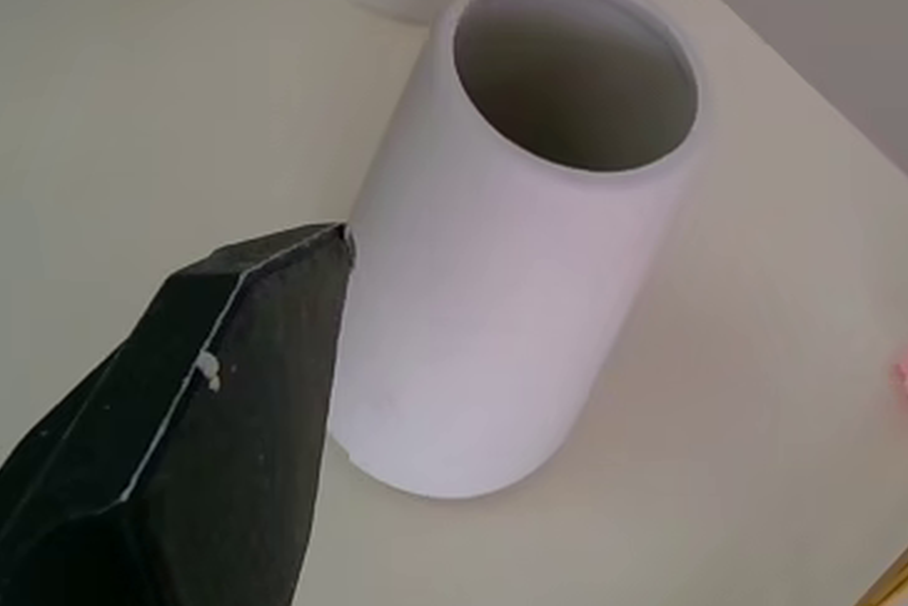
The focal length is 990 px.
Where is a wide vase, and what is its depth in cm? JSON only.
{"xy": [522, 220], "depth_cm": 19.3}
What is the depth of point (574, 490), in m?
0.296
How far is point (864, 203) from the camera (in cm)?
41.2
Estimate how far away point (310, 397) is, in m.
0.091
